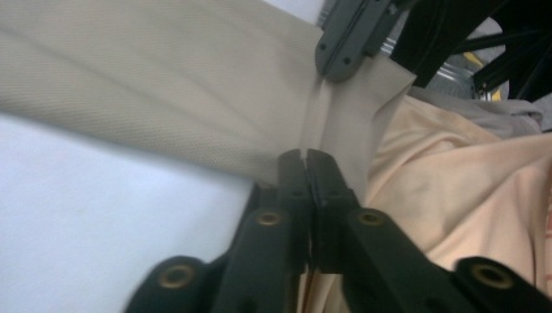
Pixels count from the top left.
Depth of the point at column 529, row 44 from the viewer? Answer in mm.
The point at column 529, row 44 has a depth from the camera of 1178 millimeters.
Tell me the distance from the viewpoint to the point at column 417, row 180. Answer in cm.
Measured from the camera, the point at column 417, row 180 is 20.3 centimeters away.
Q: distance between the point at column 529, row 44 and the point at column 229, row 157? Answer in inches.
From the point at column 529, row 44 to the point at column 229, row 157 it is 62.2 inches.
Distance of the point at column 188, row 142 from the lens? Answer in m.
The depth of the point at column 188, row 142 is 0.121 meters.
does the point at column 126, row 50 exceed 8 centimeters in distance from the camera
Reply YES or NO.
YES
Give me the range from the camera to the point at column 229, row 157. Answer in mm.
The camera sees the point at column 229, row 157 at a depth of 125 millimeters.
